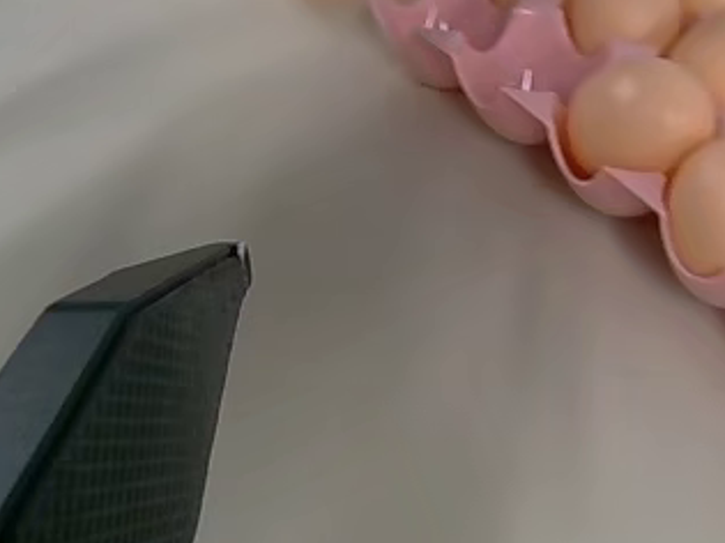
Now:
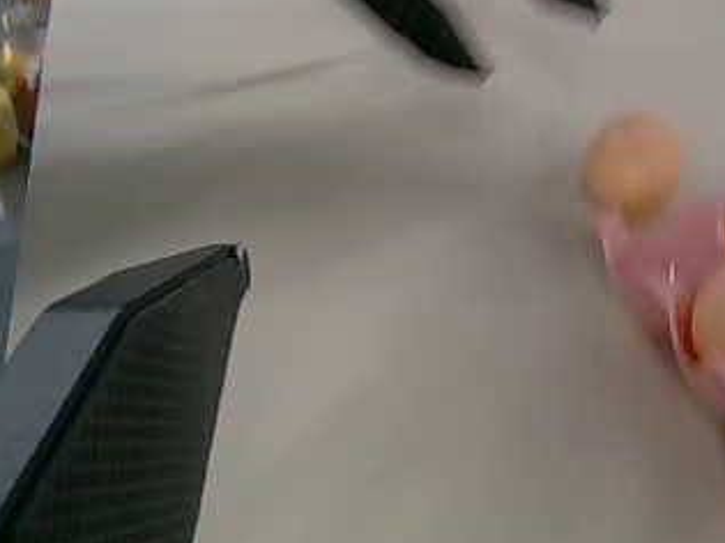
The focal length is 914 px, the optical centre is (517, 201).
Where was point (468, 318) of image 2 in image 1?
[272, 109]
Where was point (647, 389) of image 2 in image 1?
[450, 136]
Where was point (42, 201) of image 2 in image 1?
out of view
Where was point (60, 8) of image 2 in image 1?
out of view
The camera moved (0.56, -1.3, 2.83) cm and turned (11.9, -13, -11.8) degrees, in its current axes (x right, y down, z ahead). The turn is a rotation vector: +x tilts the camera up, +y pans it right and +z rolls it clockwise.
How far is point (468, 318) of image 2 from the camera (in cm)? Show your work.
Same point in image 1: (272, 109)
Lens distortion: small
Without the rotation = (272, 109) rotated by (-11.9, 13, 11.8) degrees = (488, 273)
Parallax in y = 273 - 318 = -45 px
Pixels from centre = 273 - 201 = 72 px
Depth = (focal length × move down - pixels from centre × move ahead) / parallax = (914 × (-1.3) - 72 × 2.83) / (-45) = (-1188.2 - 203.76) / (-45) = -1391.96 / (-45) = 30.9 cm
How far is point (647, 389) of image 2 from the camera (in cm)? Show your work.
Same point in image 1: (450, 136)
Lens distortion: small
Without the rotation = (450, 136) rotated by (-11.9, 13, 11.8) degrees = (653, 336)
Parallax in y = 336 - 389 = -53 px
Pixels from centre = 336 - 201 = 135 px
Depth = (focal length × move down - pixels from centre × move ahead) / parallax = (914 × (-1.3) - 135 × 2.83) / (-53) = (-1188.2 - 382.05) / (-53) = -1570.25 / (-53) = 29.6 cm
